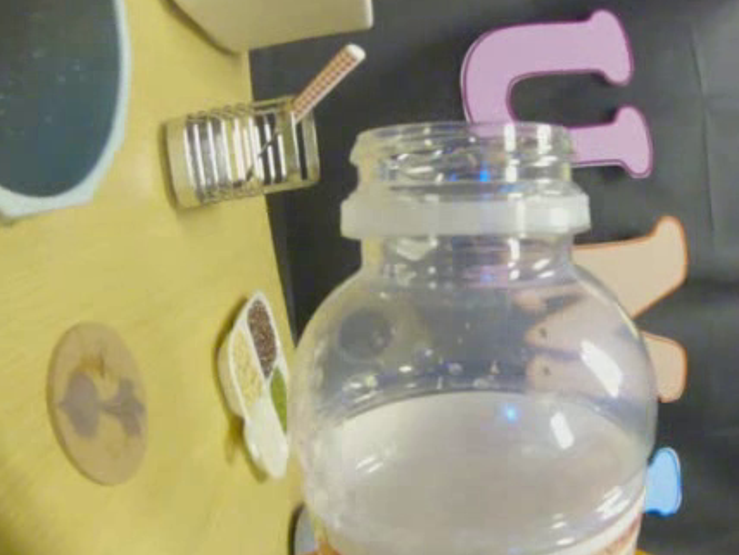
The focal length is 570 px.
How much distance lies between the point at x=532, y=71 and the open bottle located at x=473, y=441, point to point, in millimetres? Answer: 852 millimetres
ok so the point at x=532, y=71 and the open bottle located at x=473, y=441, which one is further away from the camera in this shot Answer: the point at x=532, y=71
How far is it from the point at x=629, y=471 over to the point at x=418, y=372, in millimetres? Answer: 40 millimetres
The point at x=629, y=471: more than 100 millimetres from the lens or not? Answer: no
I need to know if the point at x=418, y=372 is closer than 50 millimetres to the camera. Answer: no
